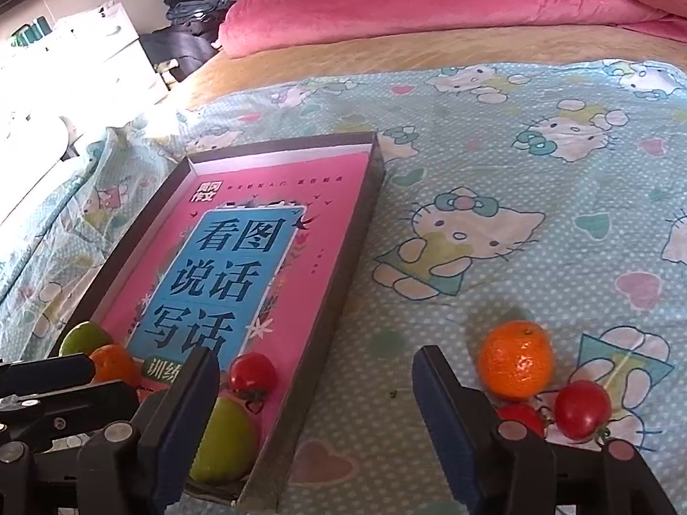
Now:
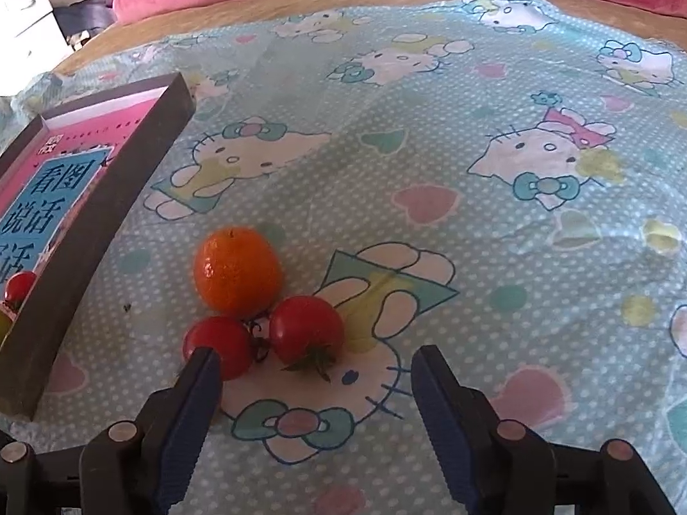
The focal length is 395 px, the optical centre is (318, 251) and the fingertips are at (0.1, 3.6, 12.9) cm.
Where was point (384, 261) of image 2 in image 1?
[620, 343]
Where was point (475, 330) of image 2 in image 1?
out of view
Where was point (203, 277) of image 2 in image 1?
[498, 369]
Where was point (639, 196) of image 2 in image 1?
out of view
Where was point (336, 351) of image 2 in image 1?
[605, 424]
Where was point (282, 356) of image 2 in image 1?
[570, 431]
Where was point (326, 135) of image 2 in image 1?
[540, 215]
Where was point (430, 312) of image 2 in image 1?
[659, 385]
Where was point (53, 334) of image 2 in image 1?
[301, 422]
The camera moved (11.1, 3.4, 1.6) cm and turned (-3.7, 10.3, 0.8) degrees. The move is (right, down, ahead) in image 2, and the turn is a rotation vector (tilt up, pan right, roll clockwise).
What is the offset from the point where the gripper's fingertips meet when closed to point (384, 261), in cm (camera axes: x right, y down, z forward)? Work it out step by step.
In image 1: (620, 343)
Lens distortion: too large to triangulate
Depth by eye ≈ 19.0 cm
Right of the camera = (x − centre x) × depth / focal length = (384 − 318) × 19.0 / 395 = 3.2 cm
Down from the camera = (y − centre y) × depth / focal length = (261 − 251) × 19.0 / 395 = 0.5 cm
Offset = (right, down, depth) − fingertips = (3.2, 0.5, 19.0) − (0.1, 3.6, 12.9) = (3.1, -3.1, 6.1) cm
Between the fingers? no
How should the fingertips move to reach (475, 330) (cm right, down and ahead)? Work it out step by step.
In image 1: out of view, so can't triangulate
Depth by eye ≈ 15.5 cm
Right of the camera ≈ 6.6 cm
Down from the camera ≈ 3.3 cm
Offset = (right, down, depth) − fingertips = (6.6, 3.3, 15.5) − (0.1, 3.6, 12.9) = (6.5, -0.3, 2.6) cm
Between the fingers? no
